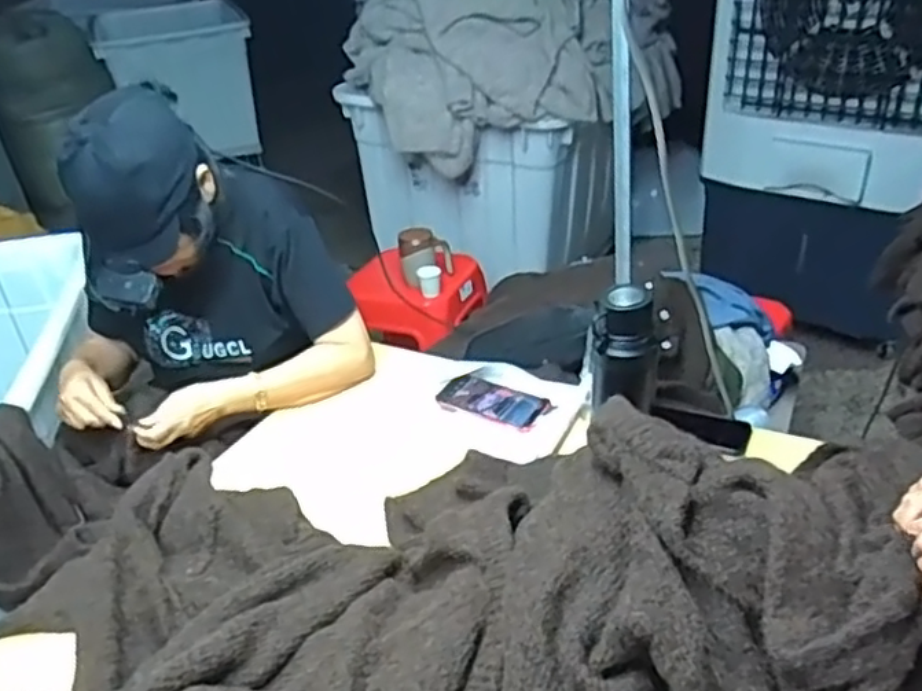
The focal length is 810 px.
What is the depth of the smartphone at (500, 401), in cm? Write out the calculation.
Edge pixels: (446, 383), (545, 413)
True size across the line of sight ≈ 15.8 cm
Size in pixels = √((545 − 446)² + (413 − 383)²) = 103 px
Distance from the camera = focal length × true size / size in pixels = 810 × 15.8 / 103 = 124.3 cm
